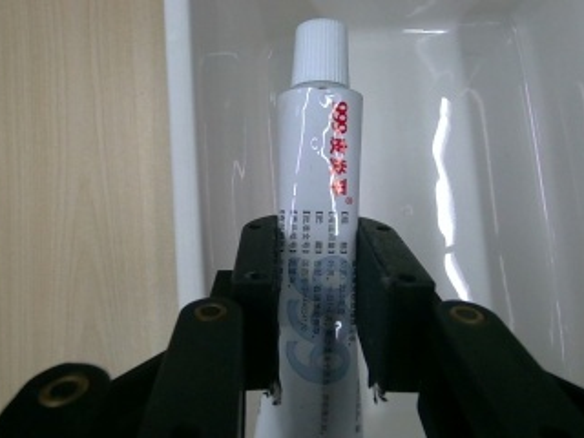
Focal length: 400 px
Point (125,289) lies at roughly 23.2 centimeters from the camera.
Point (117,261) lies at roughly 23.4 centimeters from the camera.
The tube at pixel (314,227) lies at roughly 9.6 centimeters from the camera.
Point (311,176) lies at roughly 9.7 centimeters from the camera.
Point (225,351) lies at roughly 6.1 centimeters from the camera.
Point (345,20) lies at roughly 24.0 centimeters from the camera.
